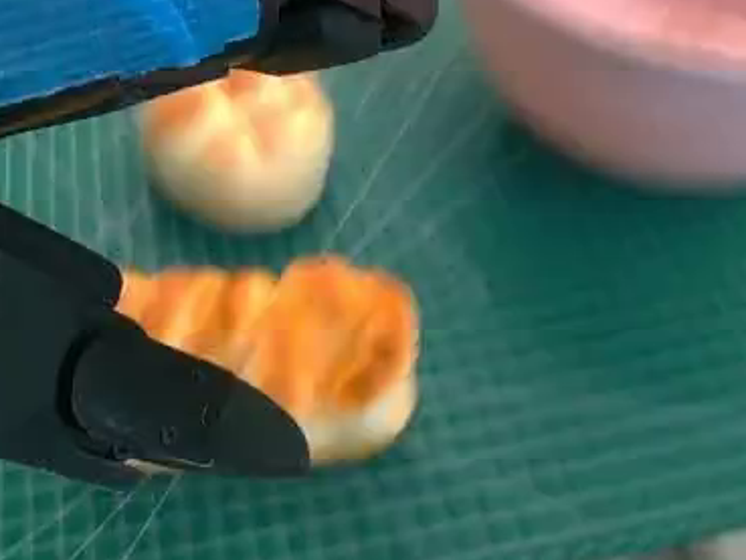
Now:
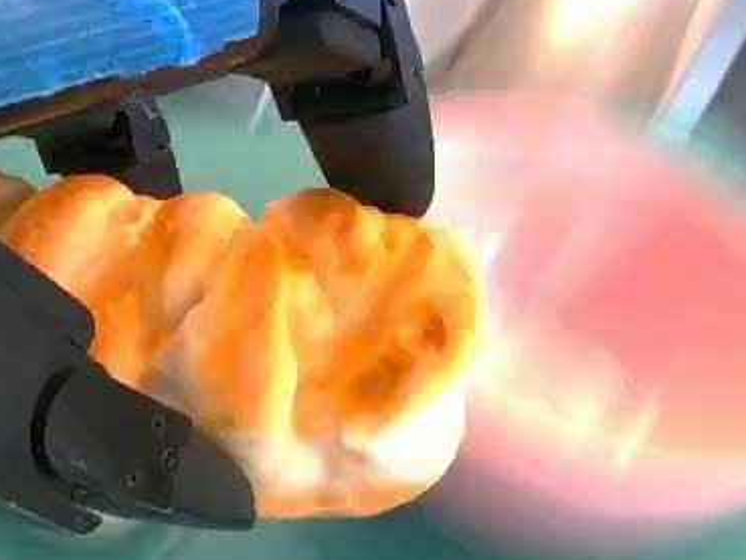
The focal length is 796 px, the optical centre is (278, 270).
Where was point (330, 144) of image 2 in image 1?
moved
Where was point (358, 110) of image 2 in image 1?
moved
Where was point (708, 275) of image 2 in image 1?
out of view
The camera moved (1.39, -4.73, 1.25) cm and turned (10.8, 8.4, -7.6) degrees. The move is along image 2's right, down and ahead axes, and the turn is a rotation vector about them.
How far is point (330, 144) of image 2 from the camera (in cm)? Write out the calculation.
Match in image 1: it moved, so can't triangulate
Estimated depth ≈ 13.6 cm
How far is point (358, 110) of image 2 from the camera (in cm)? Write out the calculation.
Match in image 1: it moved, so can't triangulate
Estimated depth ≈ 13.0 cm
